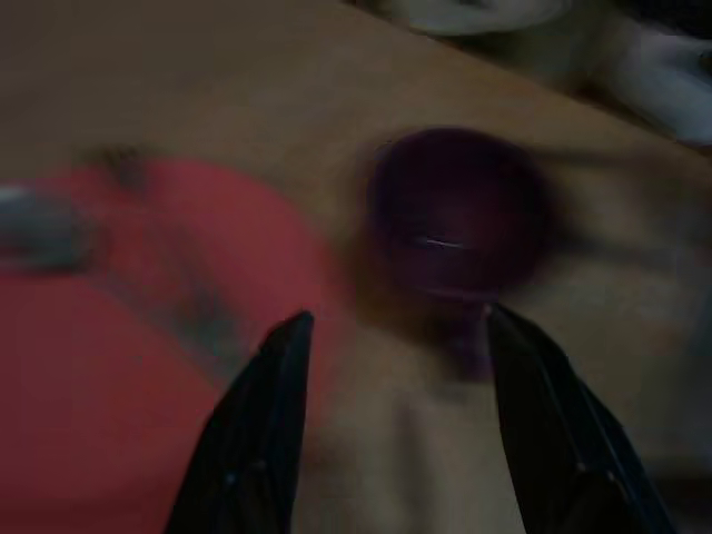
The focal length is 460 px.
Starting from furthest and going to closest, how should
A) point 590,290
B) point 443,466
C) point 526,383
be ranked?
point 590,290 > point 443,466 > point 526,383

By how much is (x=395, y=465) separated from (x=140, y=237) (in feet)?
0.56

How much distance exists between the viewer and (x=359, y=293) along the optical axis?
236 mm

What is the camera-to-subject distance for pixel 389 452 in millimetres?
194

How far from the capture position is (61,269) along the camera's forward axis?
0.23 m

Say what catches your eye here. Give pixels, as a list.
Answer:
- cup (457, 210)

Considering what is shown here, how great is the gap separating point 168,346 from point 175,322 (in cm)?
1.2

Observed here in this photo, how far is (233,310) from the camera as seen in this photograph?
0.22 meters

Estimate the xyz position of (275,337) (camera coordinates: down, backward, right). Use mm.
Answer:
(15, -92, -17)

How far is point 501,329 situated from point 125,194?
0.23 meters

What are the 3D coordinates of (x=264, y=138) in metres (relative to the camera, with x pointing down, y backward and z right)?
(-0.083, -0.296, -0.063)

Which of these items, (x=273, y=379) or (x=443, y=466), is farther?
(x=443, y=466)

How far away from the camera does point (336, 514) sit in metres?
0.18

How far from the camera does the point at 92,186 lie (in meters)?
0.25

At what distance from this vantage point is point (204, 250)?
23.8 centimetres

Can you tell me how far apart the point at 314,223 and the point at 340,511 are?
0.15 metres

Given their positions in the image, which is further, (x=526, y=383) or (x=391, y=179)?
(x=391, y=179)

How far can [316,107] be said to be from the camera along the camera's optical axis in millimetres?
319
